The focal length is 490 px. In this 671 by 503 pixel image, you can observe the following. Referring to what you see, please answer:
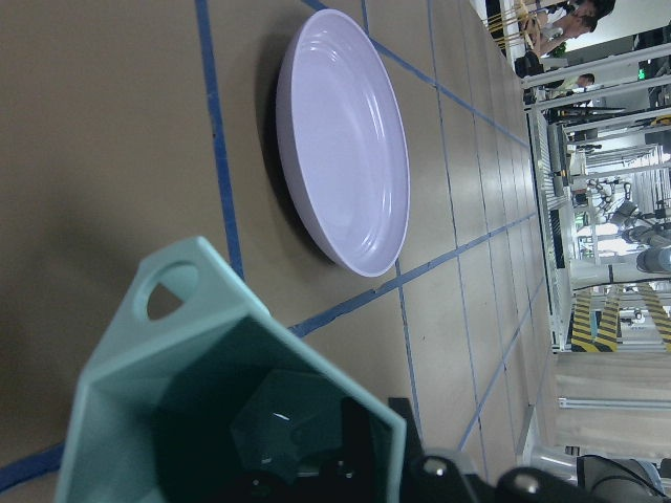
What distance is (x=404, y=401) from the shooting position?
0.167 metres

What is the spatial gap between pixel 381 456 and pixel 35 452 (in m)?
0.122

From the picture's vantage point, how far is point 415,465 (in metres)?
0.113

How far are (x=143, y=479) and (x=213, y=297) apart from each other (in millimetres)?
64

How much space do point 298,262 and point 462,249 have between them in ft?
1.514

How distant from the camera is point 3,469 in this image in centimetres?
15.7

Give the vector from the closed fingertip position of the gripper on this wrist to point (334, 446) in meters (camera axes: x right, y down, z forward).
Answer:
(-0.014, 0.020, 0.033)

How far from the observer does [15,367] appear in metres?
0.163

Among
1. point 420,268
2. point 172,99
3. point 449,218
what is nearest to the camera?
point 172,99

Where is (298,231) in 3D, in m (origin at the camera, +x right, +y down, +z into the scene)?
(-0.027, -0.015, 0.328)

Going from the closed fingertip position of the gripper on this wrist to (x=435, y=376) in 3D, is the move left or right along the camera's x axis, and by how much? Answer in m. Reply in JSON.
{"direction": "right", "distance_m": 0.100}

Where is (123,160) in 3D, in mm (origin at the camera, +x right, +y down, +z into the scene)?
(-93, -40, 210)

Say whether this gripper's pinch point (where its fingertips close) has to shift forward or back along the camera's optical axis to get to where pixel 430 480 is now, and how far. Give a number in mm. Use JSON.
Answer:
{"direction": "back", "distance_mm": 52}

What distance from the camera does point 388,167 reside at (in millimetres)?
452

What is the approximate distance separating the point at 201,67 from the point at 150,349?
0.186 meters

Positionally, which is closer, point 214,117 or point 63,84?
point 63,84

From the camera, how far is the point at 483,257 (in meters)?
0.871

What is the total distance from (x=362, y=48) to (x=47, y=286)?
0.313m

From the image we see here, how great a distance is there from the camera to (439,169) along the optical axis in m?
0.661

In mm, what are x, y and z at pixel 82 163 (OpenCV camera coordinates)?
(-102, -36, 193)

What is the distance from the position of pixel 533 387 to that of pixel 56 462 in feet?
4.188

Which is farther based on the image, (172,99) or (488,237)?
(488,237)

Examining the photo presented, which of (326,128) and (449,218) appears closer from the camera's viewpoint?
(326,128)

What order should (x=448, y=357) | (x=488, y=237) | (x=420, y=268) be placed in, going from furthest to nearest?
(x=488, y=237) > (x=448, y=357) > (x=420, y=268)

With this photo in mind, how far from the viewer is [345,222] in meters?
0.378

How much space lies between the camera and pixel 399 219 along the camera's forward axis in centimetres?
44.1

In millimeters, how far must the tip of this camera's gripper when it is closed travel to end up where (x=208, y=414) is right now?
62
